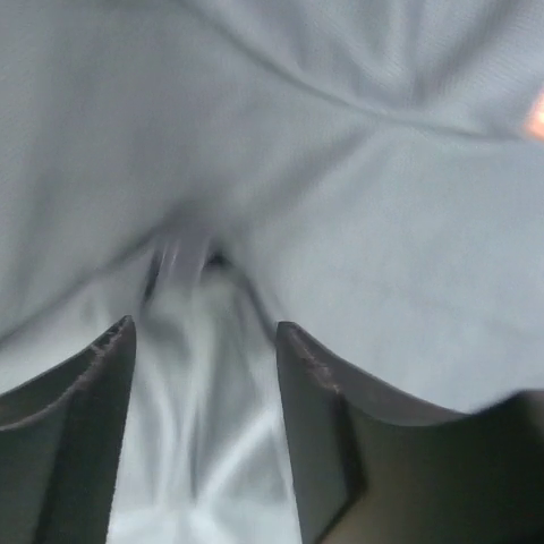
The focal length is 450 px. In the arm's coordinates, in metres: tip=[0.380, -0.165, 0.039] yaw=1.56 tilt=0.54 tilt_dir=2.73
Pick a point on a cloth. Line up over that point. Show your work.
Cloth: pixel (342, 142)
Spot straight below the gripper: (191, 292)
Gap right in the image ≈ 0.057 m
Gap up in the image ≈ 0.058 m
Image right, in the arm's axes = (cos(yaw), sin(yaw)) = (cos(1.56), sin(1.56)) = (0.011, 1.000)
Image up, in the arm's axes = (-sin(yaw), cos(yaw)) = (-1.000, 0.011)
Move = gap right × image right + gap up × image up = 0.057 × (0.011, 1.000) + 0.058 × (-1.000, 0.011) = (-0.057, 0.058) m
New position = tip + move = (0.380, -0.165) + (-0.057, 0.058) = (0.323, -0.107) m
Length of the move = √((-0.057)² + 0.058²) = 0.081 m
Already lined up (within 0.02 m)? 0.081 ≥ 0.02, so no
